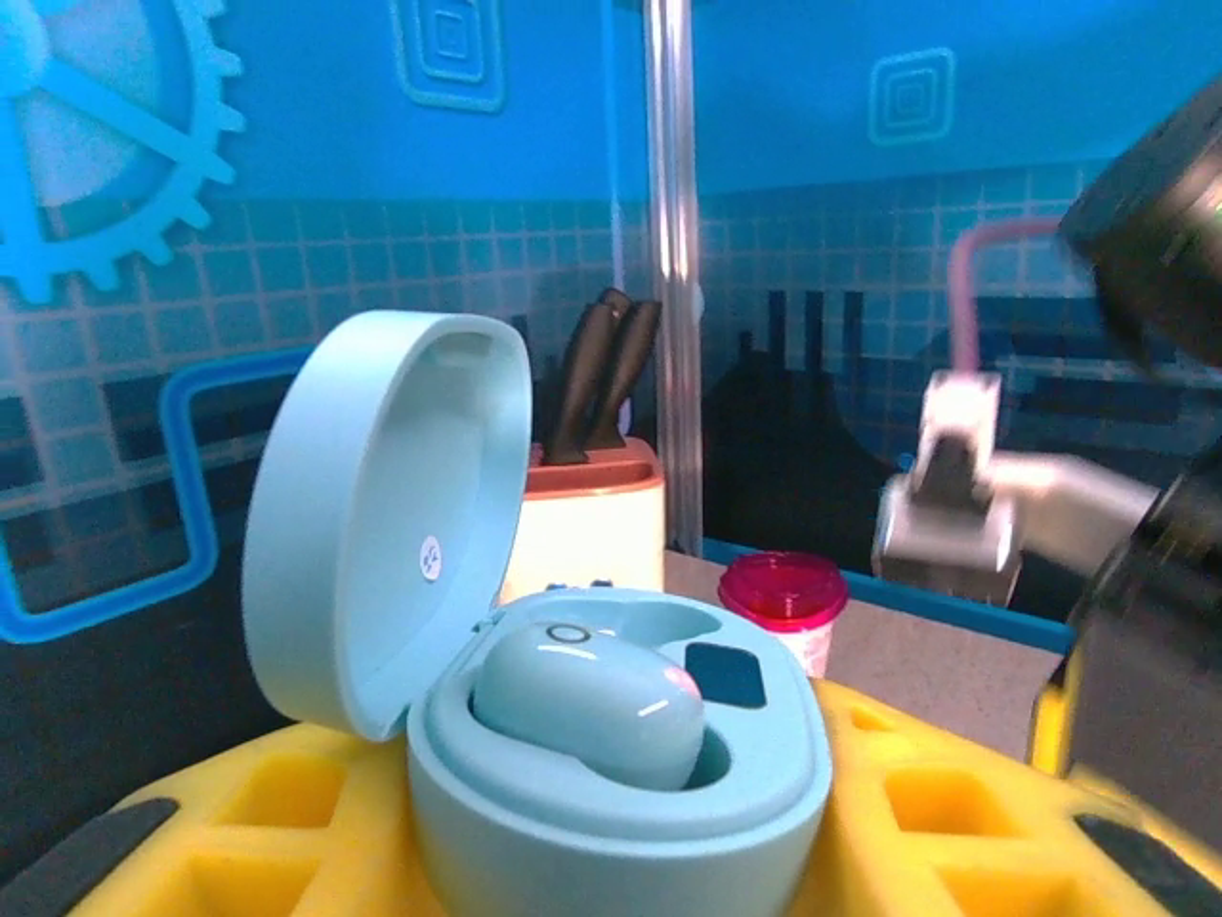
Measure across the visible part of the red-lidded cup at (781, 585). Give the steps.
Actual span: about 8.4 cm
Endpoints: (745, 556), (832, 628)
Span in the image = sqrt((832 - 745)^2 + (628 - 556)^2) = 113 px
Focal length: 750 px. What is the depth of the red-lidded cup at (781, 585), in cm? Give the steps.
Depth = focal length * actual span / span in the image = 750 * 8.4 / 113 = 55.8 cm
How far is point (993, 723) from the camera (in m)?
0.55
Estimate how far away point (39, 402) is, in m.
0.44
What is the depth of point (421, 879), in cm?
6.4
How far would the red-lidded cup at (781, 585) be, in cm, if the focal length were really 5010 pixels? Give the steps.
Depth = focal length * actual span / span in the image = 5010 * 8.4 / 113 = 372.4 cm
